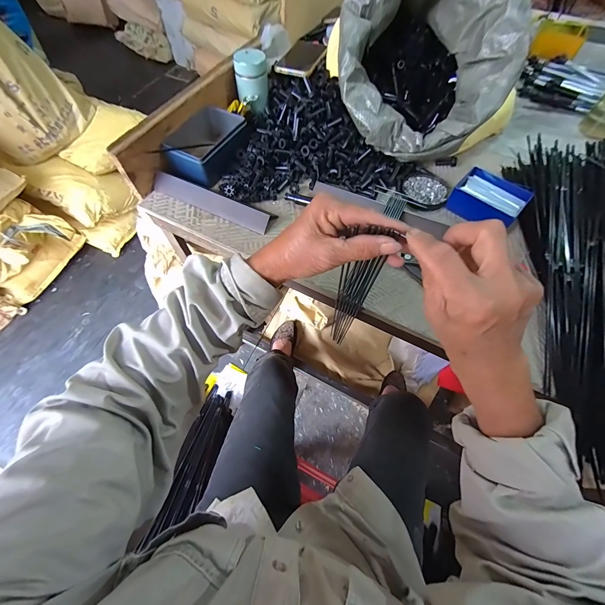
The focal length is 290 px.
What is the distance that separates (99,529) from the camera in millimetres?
189

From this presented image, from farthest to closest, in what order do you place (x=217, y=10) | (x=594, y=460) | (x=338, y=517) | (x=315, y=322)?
1. (x=217, y=10)
2. (x=315, y=322)
3. (x=338, y=517)
4. (x=594, y=460)

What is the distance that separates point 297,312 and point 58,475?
0.951m

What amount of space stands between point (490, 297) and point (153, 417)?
28.3 centimetres

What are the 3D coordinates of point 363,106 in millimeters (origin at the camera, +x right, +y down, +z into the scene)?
(111, -355, 530)

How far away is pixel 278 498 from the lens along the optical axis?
19.49 inches

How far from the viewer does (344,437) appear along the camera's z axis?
3.593ft

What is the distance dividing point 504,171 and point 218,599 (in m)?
0.760

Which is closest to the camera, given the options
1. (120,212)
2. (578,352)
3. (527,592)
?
(527,592)

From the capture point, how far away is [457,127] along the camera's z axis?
20.26 inches

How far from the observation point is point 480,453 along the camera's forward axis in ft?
0.802

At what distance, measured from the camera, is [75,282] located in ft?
4.965

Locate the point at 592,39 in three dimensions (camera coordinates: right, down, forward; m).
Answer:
(0.791, -0.719, 0.800)

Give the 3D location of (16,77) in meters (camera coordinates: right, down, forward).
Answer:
(-1.168, -0.919, 1.197)

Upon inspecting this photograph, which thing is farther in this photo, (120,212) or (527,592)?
(120,212)

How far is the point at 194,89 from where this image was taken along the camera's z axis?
0.551 metres

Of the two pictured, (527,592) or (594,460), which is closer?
(527,592)

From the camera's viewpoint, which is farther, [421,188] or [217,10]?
[217,10]

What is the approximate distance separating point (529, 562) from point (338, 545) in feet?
0.850

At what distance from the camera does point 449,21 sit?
1.786ft

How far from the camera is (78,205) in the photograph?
1.427 meters

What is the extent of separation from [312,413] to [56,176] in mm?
1619

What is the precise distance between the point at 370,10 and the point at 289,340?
0.858 m
